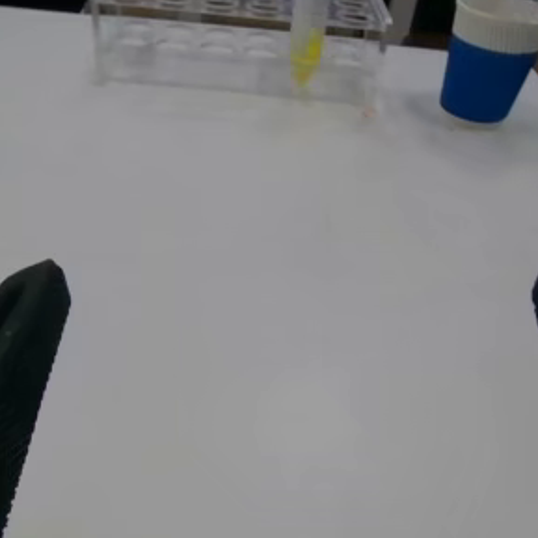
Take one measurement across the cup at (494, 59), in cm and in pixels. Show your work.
Physical span ≈ 6.4 cm
Opposite edges: (450, 52), (532, 65)
Span in the image = √((532 - 450)² + (65 - 52)²) = 83 px
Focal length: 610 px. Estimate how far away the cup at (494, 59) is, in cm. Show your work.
Depth = focal length · physical span / span in the image = 610 · 6.4 / 83 = 47.0 cm
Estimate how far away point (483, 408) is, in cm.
28.9
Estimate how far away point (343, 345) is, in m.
0.31
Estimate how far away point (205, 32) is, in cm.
53.5
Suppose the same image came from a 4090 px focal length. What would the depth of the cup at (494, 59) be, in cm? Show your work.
Depth = focal length · physical span / span in the image = 4090 · 6.4 / 83 = 315.4 cm
